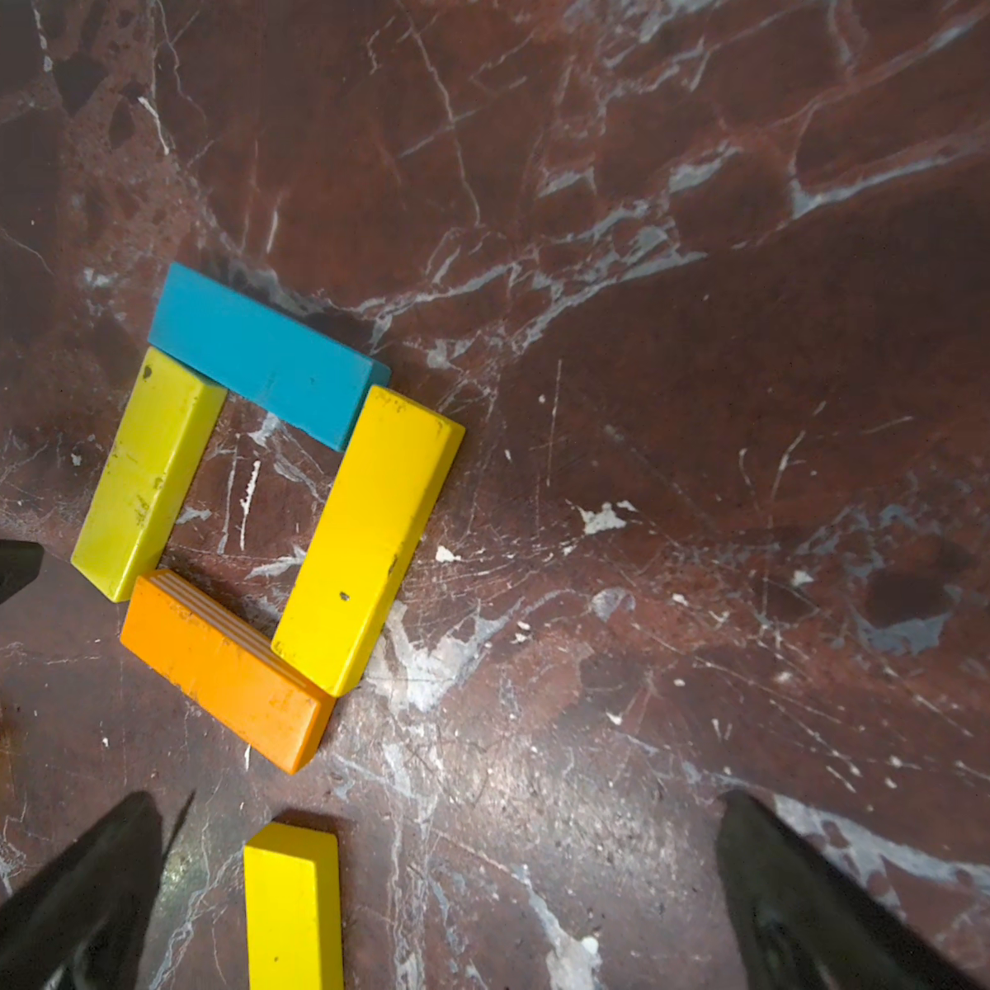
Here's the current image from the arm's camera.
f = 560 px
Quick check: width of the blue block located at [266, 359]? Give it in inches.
Just about 1.2 inches.

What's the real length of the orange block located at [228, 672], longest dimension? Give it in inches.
3.5 inches end to end.

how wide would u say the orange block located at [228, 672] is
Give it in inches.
roughly 1.3 inches

